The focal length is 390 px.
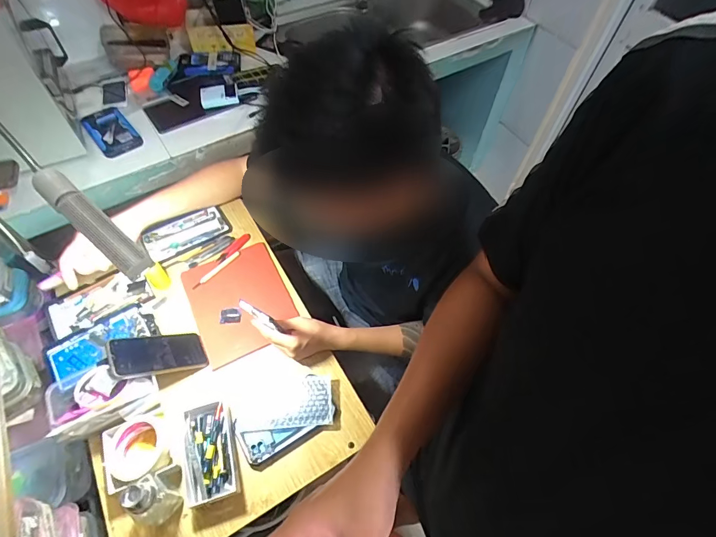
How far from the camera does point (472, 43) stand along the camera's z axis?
3.465 ft

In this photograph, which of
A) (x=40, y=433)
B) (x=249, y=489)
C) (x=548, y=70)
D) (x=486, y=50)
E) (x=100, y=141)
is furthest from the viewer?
(x=548, y=70)

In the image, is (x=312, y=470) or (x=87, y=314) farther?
(x=87, y=314)

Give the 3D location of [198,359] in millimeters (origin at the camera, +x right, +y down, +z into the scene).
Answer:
(-307, 175, 744)

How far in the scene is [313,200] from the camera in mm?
508

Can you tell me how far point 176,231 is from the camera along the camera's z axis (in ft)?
2.986

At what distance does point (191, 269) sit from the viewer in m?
0.862

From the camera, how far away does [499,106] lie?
4.580 ft

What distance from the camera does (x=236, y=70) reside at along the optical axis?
100.2 centimetres

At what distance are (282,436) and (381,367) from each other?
0.285m

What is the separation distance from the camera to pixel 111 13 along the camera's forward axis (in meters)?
0.945

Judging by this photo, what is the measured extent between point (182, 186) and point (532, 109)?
1.364 metres

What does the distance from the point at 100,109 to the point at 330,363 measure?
0.839m

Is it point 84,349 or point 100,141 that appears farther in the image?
point 100,141

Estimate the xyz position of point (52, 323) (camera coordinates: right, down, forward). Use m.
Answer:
(-0.618, 0.111, 0.782)

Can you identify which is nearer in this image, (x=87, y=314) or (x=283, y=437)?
(x=283, y=437)

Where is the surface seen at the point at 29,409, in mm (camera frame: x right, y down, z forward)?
(-623, 267, 732)

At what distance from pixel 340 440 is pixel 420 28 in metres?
1.102

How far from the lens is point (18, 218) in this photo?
2.603 ft

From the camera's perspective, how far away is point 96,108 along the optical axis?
95.6 centimetres

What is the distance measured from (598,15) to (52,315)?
4.962ft

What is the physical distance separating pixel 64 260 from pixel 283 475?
1.625 ft

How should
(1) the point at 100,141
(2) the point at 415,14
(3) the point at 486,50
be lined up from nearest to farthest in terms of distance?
(1) the point at 100,141 → (3) the point at 486,50 → (2) the point at 415,14
